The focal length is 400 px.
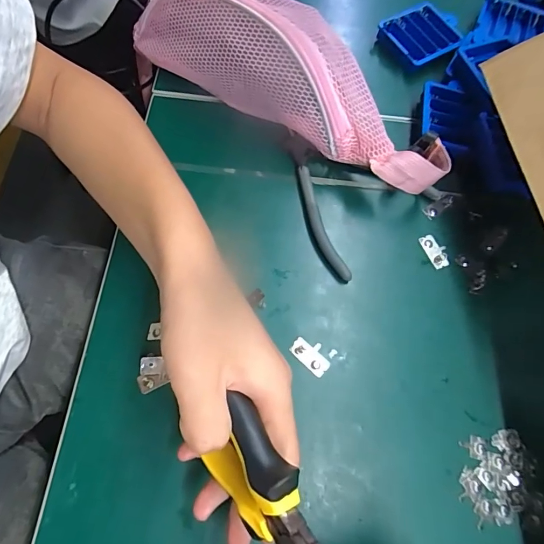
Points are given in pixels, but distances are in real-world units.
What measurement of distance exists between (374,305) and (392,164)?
0.11 metres

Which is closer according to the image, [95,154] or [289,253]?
[95,154]

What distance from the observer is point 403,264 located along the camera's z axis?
0.34 m

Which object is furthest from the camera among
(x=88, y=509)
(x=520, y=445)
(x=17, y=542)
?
(x=17, y=542)

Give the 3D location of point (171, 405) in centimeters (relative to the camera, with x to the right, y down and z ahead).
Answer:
(-7.1, 9.2, 28.3)

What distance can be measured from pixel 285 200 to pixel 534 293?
0.21 metres

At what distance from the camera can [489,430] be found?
300 mm

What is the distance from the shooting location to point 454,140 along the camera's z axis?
1.169 ft

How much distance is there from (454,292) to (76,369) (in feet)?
1.20

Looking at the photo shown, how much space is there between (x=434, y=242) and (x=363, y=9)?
272mm

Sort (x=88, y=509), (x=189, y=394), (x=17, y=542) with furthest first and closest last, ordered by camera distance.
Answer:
(x=17, y=542) > (x=88, y=509) > (x=189, y=394)

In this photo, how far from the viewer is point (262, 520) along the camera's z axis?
196mm

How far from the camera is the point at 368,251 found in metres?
0.34

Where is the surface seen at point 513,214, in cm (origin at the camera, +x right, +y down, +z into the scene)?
(20.1, -5.0, 34.3)

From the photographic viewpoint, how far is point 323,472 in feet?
0.91

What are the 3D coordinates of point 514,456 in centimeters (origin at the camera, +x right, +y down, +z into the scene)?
(16.3, 12.3, 29.4)

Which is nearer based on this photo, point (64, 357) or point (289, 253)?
point (289, 253)

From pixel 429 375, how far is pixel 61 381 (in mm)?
357

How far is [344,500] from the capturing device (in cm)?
27.8

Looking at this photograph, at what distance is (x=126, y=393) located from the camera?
0.28 m

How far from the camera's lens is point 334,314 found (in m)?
0.31

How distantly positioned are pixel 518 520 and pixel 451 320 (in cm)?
13.0
